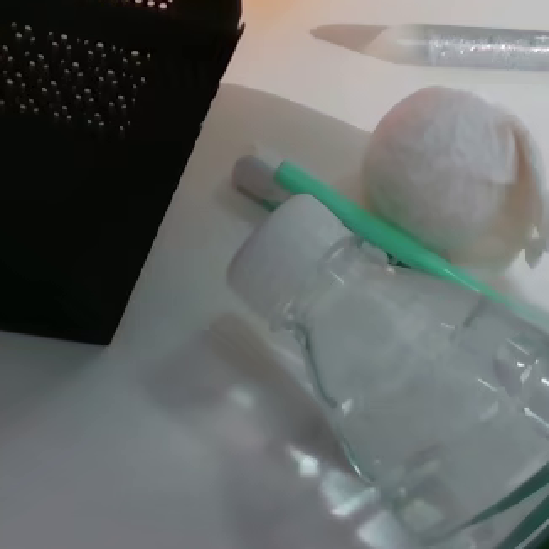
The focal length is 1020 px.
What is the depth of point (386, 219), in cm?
31.0
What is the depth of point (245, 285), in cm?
25.8
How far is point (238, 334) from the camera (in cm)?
28.6
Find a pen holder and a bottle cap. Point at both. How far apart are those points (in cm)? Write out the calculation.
Pen holder: at (34, 49), depth ≈ 19.3 cm
Bottle cap: at (278, 260), depth ≈ 25.2 cm
Difference across the image ≈ 6.2 cm
Depth difference = 25.2 − 19.3 = 5.9 cm
Straight-line distance = √(difference across the image² + depth difference²) = √(6.2² + 5.9²) = 8.6 cm
